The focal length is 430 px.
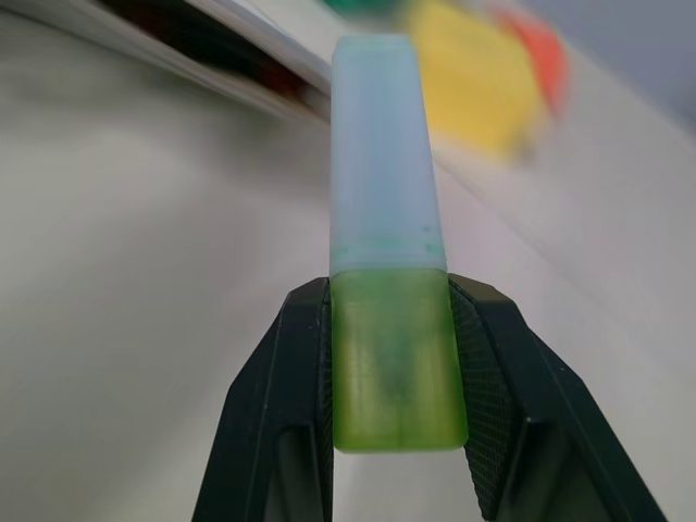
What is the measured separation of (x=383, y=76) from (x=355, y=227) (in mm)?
50

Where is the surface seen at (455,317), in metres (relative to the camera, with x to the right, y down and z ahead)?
(0.022, 0.011, 0.085)

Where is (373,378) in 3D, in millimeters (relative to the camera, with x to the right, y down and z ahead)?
(6, 21, 78)

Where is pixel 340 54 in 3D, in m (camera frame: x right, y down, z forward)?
(0.000, -0.060, 0.124)

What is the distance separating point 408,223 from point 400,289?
17 mm

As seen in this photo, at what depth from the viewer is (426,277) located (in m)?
0.089

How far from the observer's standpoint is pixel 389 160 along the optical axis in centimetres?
10.4

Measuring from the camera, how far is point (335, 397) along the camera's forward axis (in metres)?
0.077

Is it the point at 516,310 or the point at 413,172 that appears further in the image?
the point at 413,172

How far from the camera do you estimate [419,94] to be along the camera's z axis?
0.115 metres

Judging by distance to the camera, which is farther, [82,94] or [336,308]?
[82,94]

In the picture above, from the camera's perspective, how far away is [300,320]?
0.073 m

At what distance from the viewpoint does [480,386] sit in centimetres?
7.0

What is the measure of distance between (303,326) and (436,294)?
3.0 centimetres

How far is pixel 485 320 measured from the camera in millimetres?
72

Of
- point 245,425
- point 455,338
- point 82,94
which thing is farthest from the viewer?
point 82,94

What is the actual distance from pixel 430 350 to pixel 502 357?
0.017 m

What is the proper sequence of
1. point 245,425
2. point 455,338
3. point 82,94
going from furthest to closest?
point 82,94 > point 455,338 > point 245,425

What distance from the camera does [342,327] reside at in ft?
0.270

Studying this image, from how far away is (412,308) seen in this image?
84 millimetres

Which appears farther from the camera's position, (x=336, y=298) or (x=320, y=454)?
(x=336, y=298)
